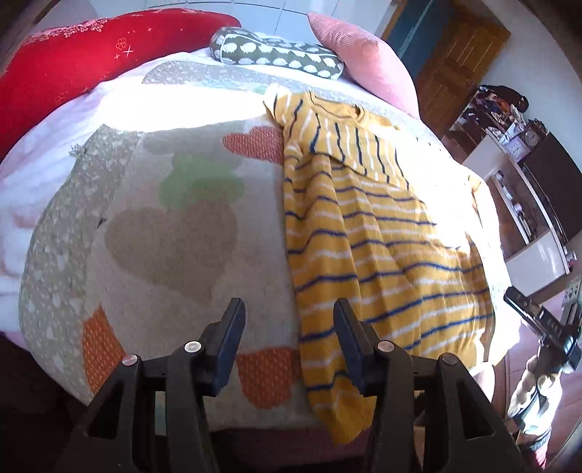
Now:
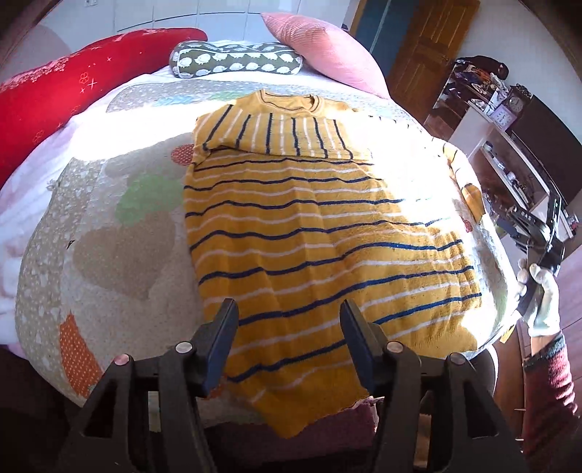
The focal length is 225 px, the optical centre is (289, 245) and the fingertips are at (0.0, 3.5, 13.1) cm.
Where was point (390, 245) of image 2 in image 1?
[436, 265]
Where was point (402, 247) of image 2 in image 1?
[441, 268]
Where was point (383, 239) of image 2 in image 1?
[432, 260]
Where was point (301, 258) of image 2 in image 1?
[372, 269]
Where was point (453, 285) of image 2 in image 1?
[476, 306]
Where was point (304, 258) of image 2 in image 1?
[375, 270]
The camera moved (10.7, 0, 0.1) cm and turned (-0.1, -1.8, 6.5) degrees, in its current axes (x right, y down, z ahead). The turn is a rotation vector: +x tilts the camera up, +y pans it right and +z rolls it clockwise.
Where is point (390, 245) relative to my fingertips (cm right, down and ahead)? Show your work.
Match in image 1: (436, 265)
Lens distortion: too large to triangulate
Depth ≈ 22.8 cm
Right of the camera ≈ 11.1 cm
Down from the camera ≈ -0.1 cm
From the fingertips = (right, down, depth) - fingertips = (11.1, -0.1, 22.8) - (0.0, 3.5, 13.1) = (11.1, -3.6, 9.7) cm
Is that point where the fingertips would close? no
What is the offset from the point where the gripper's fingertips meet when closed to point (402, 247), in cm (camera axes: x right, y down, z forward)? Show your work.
Match in image 1: (441, 268)
Lens distortion: too large to triangulate
Depth ≈ 23.6 cm
Right of the camera ≈ 13.0 cm
Down from the camera ≈ 0.3 cm
From the fingertips = (right, down, depth) - fingertips = (13.0, 0.3, 23.6) - (0.0, 3.5, 13.1) = (13.0, -3.2, 10.5) cm
Is that point where the fingertips would close? no
